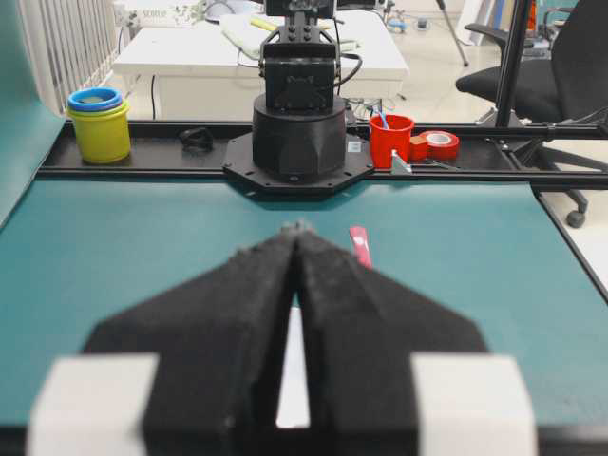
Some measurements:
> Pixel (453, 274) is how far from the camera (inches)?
It's 25.6 in away.
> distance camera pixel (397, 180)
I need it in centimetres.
About 83.1 cm from the camera.
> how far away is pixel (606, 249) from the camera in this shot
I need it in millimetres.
Looks like 2010 mm.
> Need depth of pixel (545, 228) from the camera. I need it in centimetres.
It's roughly 73.3 cm from the lens.
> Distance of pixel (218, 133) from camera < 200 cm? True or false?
True
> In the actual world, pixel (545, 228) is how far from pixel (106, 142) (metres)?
About 0.595 m apart.
